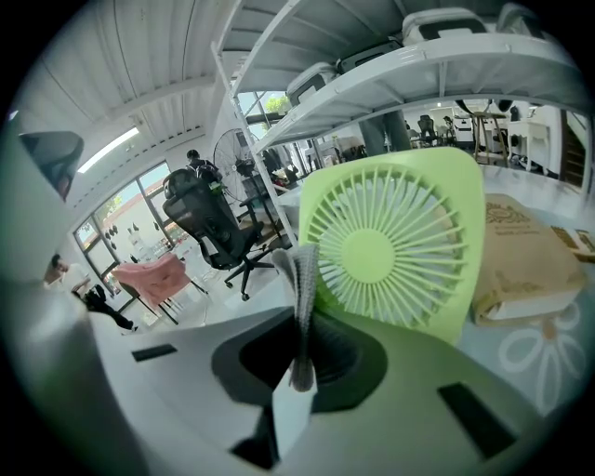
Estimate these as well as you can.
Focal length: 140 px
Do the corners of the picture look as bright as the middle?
No, the corners fade to black around a rounded, fisheye-like view.
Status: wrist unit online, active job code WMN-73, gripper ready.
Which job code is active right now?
WMN-73
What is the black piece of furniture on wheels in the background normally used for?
Sitting at a desk
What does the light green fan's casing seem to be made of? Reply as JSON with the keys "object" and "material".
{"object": "light green fan casing", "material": "plastic"}
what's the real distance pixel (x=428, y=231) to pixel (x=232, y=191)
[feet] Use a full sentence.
The direct distance between pixel (x=428, y=231) and pixel (x=232, y=191) works out to 13 ft.
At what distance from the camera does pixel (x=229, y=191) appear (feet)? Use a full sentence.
The z-distance from the camera to pixel (x=229, y=191) is 11 ft.
